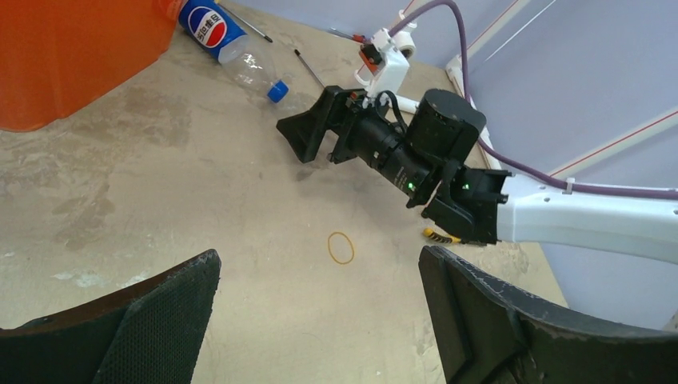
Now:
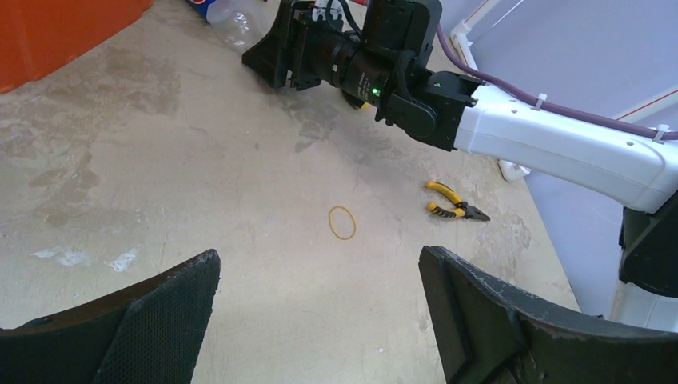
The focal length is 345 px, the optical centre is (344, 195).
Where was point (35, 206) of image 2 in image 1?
[57, 232]
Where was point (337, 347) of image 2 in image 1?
[335, 369]
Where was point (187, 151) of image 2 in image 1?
[196, 180]
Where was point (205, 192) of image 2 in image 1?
[211, 218]
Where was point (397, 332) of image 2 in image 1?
[395, 355]
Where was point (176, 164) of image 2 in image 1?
[185, 192]
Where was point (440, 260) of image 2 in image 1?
on the gripper
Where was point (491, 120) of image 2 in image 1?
moved
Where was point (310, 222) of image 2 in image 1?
[310, 247]
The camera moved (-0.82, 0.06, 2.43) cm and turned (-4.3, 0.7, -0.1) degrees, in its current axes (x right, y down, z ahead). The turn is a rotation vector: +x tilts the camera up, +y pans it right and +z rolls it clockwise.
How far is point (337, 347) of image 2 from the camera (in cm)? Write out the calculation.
Match in image 1: (335, 369)
Lens distortion: small
With the camera's turn undone = (335, 369) rotated by (4.3, -0.7, 0.1) degrees = (331, 338)
Parallax in y = 338 - 347 = -9 px, too small to triangulate
Estimated depth ~ 38.4 cm
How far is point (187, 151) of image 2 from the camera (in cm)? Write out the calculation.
Match in image 1: (196, 180)
Lens distortion: small
With the camera's turn undone = (196, 180) rotated by (4.3, -0.7, 0.1) degrees = (190, 154)
Parallax in x = 190 - 187 = 3 px, too small to triangulate
Estimated depth ~ 37.3 cm
